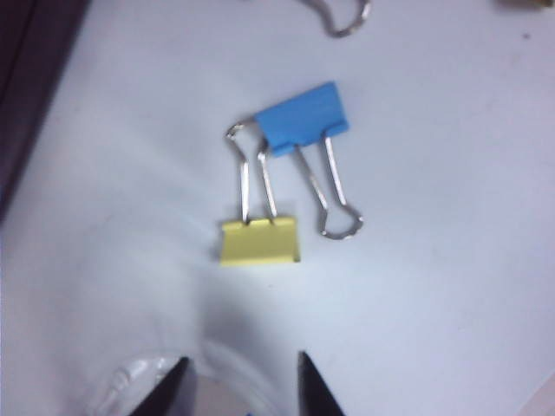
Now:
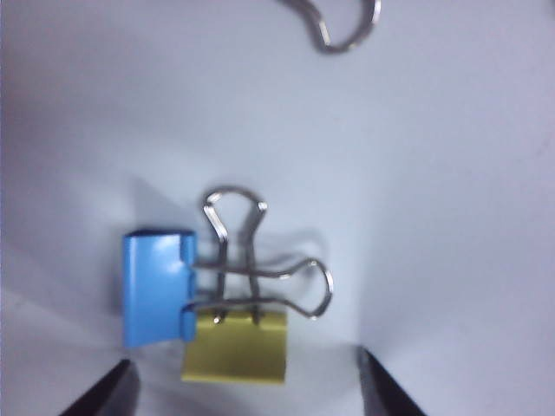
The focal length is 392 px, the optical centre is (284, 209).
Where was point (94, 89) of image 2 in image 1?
[181, 61]
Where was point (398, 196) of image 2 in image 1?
[382, 138]
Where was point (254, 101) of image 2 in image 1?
[283, 68]
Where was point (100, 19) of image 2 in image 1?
[190, 16]
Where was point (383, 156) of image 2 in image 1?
[371, 107]
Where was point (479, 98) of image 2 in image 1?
[439, 65]
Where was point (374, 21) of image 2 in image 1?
[363, 15]
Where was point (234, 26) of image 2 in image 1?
[273, 19]
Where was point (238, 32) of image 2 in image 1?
[275, 23]
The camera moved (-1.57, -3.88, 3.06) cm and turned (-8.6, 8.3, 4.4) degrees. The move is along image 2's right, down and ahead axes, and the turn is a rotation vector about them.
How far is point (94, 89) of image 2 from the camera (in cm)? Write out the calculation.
Same point in image 1: (181, 61)
Lens distortion: small
Without the rotation = (181, 61) rotated by (8.6, -8.3, -4.4) degrees = (92, -10)
Shift in y = -10 - 89 = -99 px
Pixels from centre = -10 - 209 = -219 px
Depth = (focal length * move down - pixels from centre * move ahead) / shift = (392 * (-3.88) - (-219) * 3.06) / (-99) = (-1520.96 - (-670.14)) / (-99) = -850.82 / (-99) = 8.6 cm
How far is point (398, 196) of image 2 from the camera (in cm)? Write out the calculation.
Same point in image 1: (382, 138)
Lens distortion: small
Without the rotation = (382, 138) rotated by (8.6, -8.3, -4.4) degrees = (318, 72)
Shift in y = 72 - 196 = -124 px
Pixels from centre = 72 - 209 = -137 px
Depth = (focal length * move down - pixels from centre * move ahead) / shift = (392 * (-3.88) - (-137) * 3.06) / (-124) = (-1520.96 - (-419.22)) / (-124) = -1101.74 / (-124) = 8.9 cm
